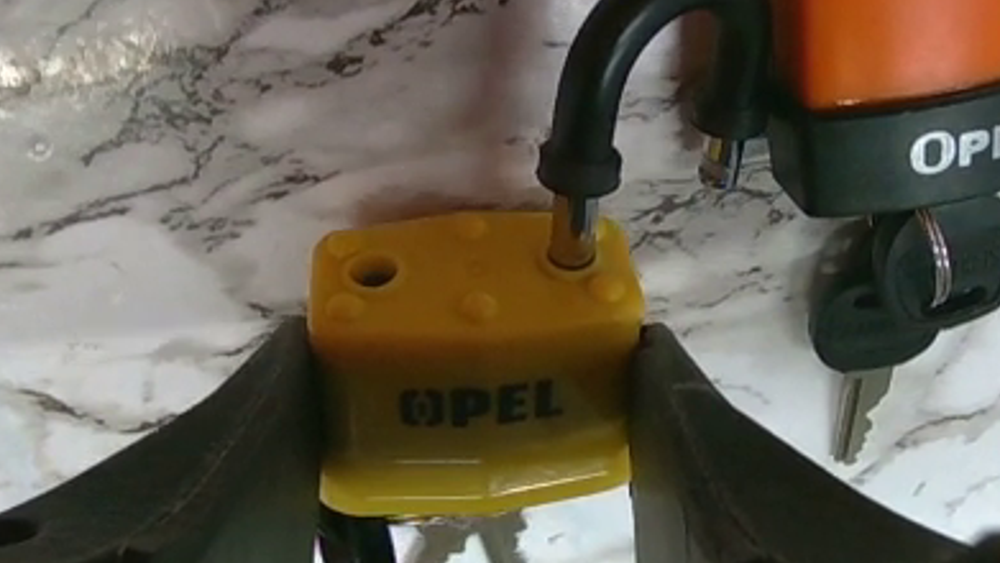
<question>In the camera view, does sliding the yellow padlock away from the key at 945,259 mean moving it right or left?</question>
<answer>left</answer>
<question>If I drag the yellow padlock straight away from the key at 945,259, which way does it move in the image, left or right?</question>
<answer>left</answer>
